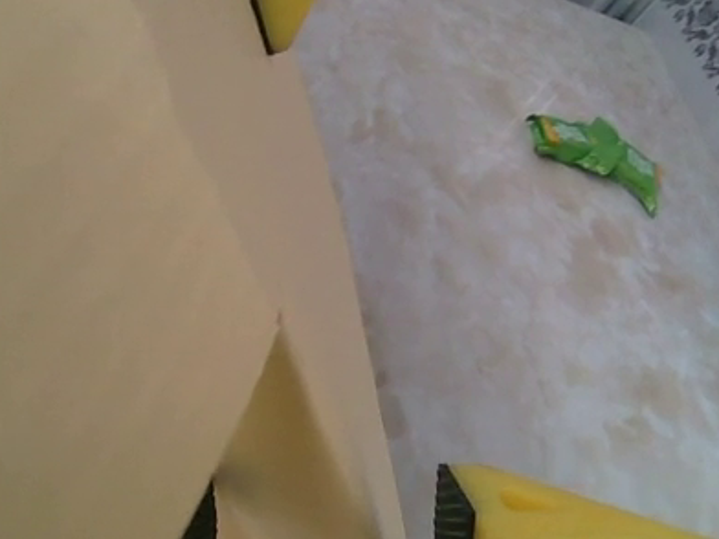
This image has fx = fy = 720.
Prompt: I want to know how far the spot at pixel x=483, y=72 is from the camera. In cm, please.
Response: approx. 63.0 cm

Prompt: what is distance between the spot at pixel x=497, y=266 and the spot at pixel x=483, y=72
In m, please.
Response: approx. 0.218 m

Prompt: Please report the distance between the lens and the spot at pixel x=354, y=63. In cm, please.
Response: approx. 55.2 cm

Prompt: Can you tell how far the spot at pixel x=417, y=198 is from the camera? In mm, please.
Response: approx. 496 mm

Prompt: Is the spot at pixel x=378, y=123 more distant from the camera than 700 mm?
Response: no

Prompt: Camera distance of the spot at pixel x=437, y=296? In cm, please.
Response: approx. 45.3 cm

